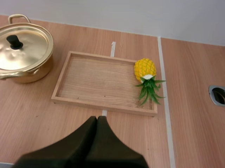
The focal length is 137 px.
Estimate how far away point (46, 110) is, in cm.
33.6
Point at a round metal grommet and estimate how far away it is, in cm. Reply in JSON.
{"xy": [217, 94], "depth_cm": 40.4}
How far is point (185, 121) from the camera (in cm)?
35.5
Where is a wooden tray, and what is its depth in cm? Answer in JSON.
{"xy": [94, 82], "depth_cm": 37.8}
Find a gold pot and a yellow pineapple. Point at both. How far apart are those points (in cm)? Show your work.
Gold pot: at (25, 48), depth ≈ 32.8 cm
Yellow pineapple: at (145, 71), depth ≈ 34.5 cm
Offset in the image plane ≈ 30.1 cm
Depth offset = 34.5 − 32.8 = 1.7 cm
Distance = √(offset in the image plane² + depth offset²) = √(30.1² + 1.7²) = 30.1 cm
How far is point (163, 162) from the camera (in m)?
0.302
